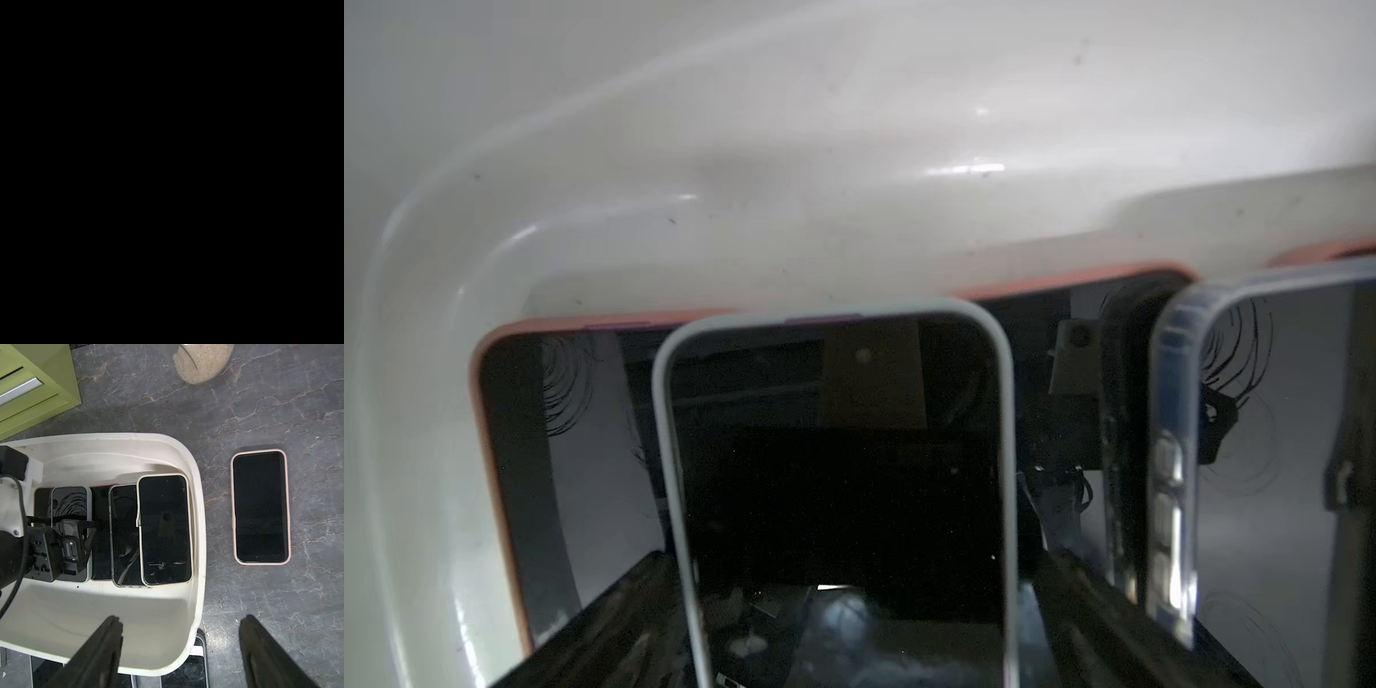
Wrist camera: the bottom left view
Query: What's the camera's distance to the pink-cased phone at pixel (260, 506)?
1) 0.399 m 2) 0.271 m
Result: 2) 0.271 m
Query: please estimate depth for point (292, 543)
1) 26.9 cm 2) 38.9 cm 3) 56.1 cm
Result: 1) 26.9 cm
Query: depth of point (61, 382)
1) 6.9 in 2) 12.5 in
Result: 2) 12.5 in
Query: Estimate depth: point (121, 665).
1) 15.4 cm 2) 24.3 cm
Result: 2) 24.3 cm
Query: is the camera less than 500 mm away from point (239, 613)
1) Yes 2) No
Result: 1) Yes
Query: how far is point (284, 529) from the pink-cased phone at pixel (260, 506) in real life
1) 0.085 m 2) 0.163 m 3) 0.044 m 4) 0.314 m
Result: 3) 0.044 m
